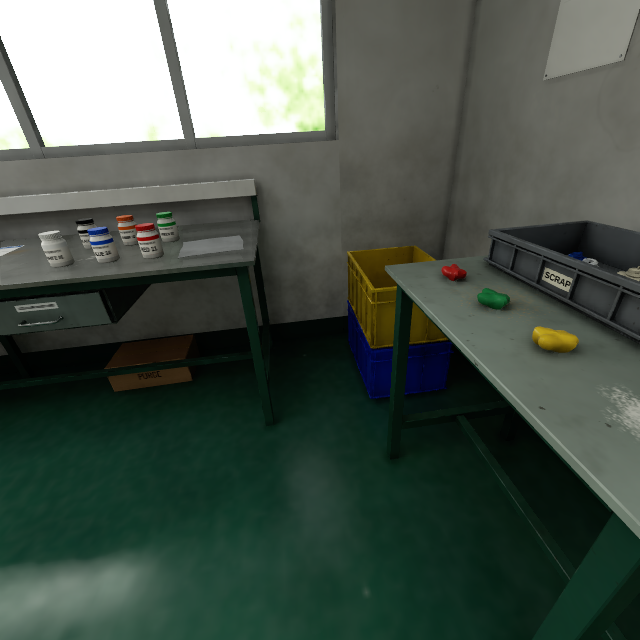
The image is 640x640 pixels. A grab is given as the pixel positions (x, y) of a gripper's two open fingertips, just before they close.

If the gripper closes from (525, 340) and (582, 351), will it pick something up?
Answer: Yes

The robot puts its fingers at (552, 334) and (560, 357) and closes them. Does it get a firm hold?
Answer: Yes

